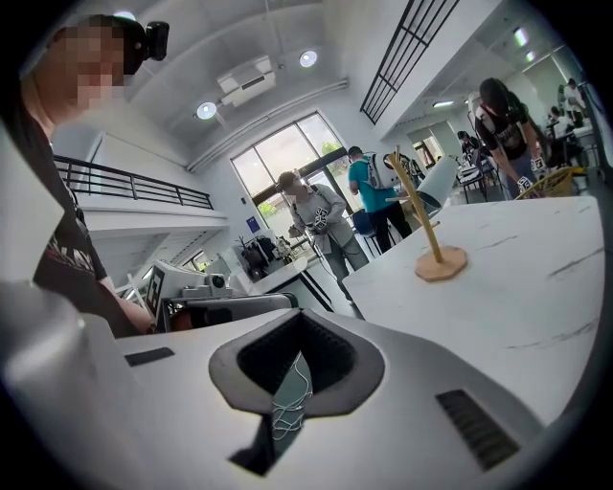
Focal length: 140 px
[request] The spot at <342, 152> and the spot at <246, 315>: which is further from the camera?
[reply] spot at <342, 152>
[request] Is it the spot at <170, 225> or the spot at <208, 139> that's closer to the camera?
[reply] spot at <170, 225>
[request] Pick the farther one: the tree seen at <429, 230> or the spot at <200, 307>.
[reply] tree seen at <429, 230>
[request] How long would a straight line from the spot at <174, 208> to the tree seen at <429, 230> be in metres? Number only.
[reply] 3.78
